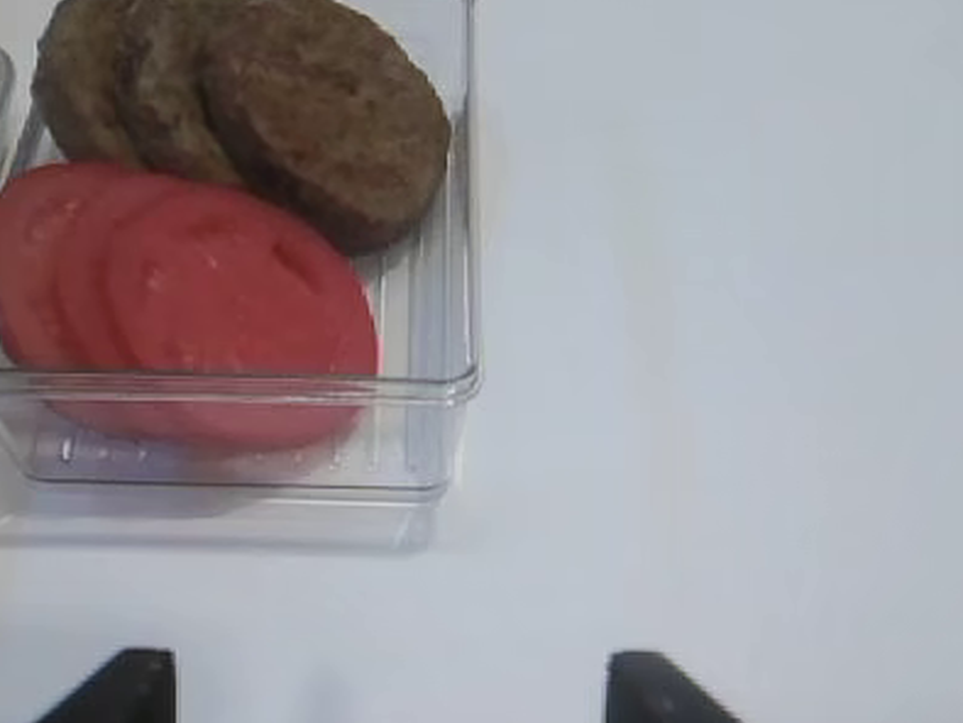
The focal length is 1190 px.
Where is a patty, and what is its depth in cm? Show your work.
Position in the image: (331, 125)
Edge pixels: (213, 36), (436, 189)
Size in the image = sqrt((436 - 213)^2 + (189 - 36)^2) = 270 px
Real size ≈ 7.9 cm
Depth = focal length * real size / size in the image = 1190 * 7.9 / 270 = 34.8 cm
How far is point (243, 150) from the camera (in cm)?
33.6
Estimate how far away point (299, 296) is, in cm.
33.3
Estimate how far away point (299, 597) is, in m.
0.312
